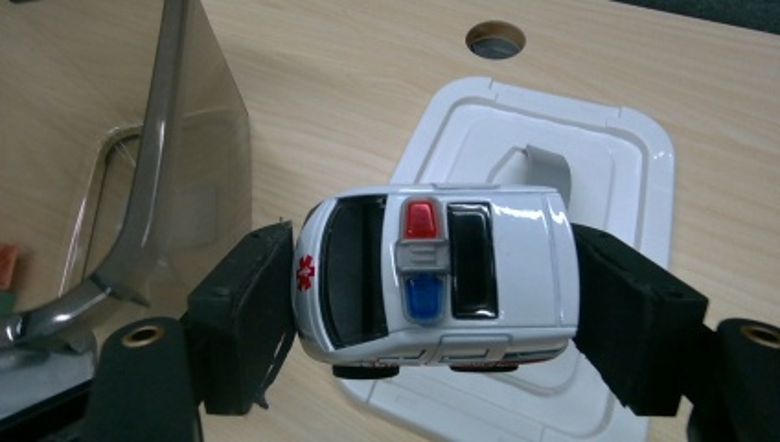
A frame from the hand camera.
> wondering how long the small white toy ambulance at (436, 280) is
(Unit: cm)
The true length of the small white toy ambulance at (436, 280), not its pixel size, is 5.7 centimetres.
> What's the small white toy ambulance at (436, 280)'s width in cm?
The real width of the small white toy ambulance at (436, 280) is roughly 3.5 centimetres.
